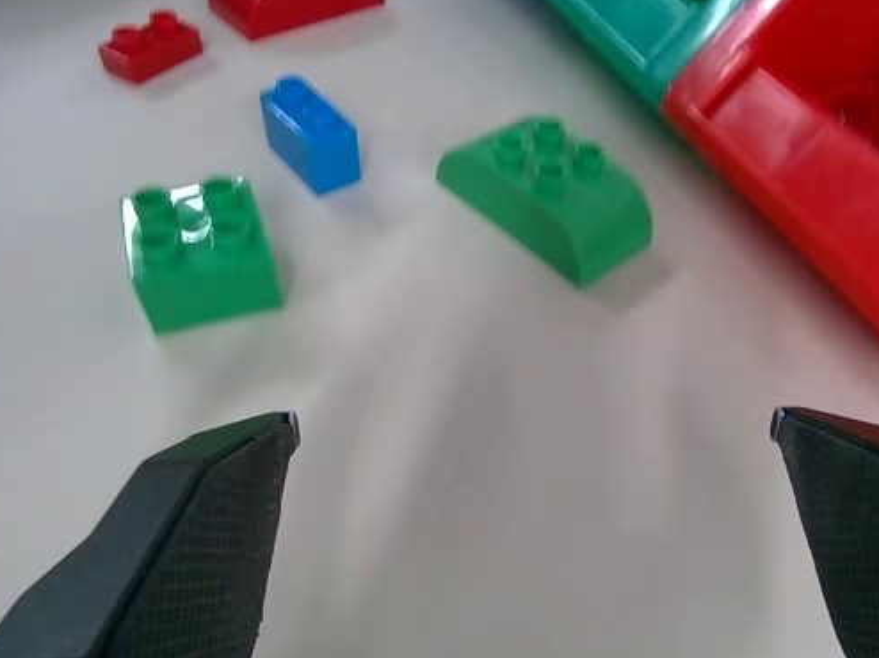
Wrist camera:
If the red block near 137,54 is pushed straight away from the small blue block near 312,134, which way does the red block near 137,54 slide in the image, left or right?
left
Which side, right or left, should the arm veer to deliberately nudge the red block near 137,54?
left
